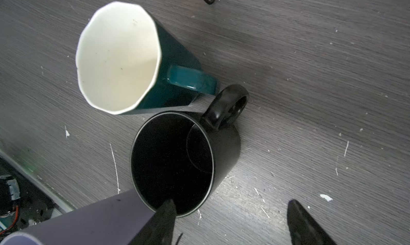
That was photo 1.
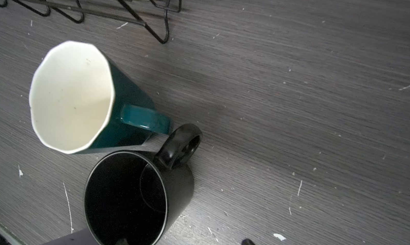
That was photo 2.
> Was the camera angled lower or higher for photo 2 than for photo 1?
higher
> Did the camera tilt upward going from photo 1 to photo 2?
yes
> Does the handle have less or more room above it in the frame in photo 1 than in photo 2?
less
